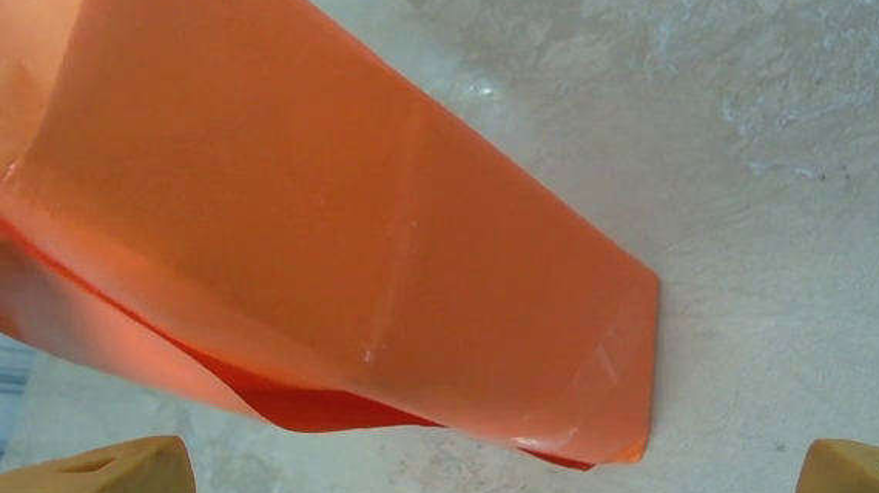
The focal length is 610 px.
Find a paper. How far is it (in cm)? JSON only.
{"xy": [353, 222], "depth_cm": 11.8}
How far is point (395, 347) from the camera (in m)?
0.126
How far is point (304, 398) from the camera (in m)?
0.125
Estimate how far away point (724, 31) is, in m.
0.264
